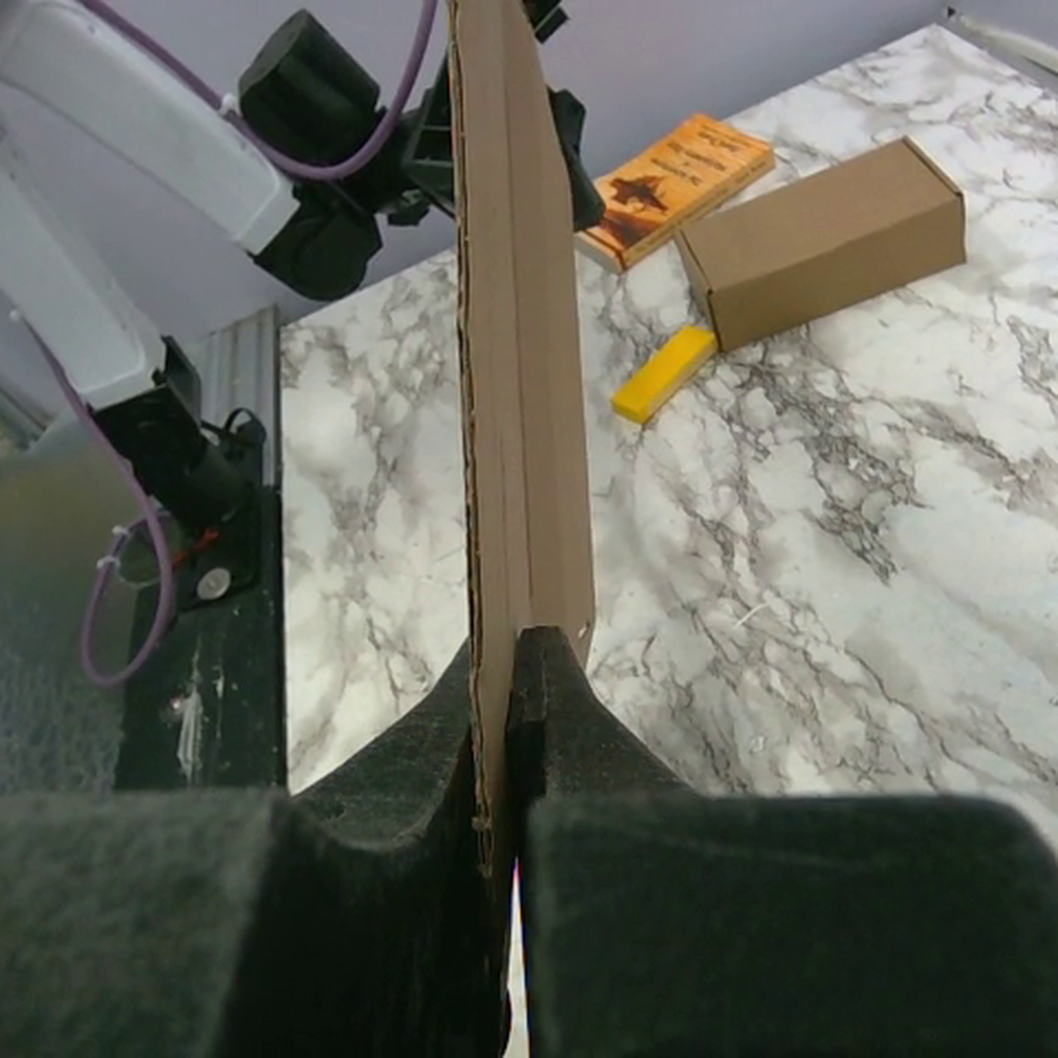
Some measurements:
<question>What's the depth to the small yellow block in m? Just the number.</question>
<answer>0.627</answer>
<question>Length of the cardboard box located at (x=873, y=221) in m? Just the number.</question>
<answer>0.188</answer>
